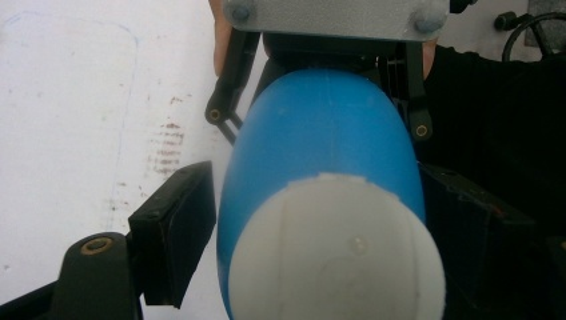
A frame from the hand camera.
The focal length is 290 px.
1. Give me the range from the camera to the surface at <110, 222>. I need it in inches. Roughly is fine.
14
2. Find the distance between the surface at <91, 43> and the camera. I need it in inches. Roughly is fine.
14
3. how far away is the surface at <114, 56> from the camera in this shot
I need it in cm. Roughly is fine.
37
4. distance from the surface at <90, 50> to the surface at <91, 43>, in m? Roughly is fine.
0.01
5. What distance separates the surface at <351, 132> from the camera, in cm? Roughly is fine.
7
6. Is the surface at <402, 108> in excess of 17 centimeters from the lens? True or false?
False
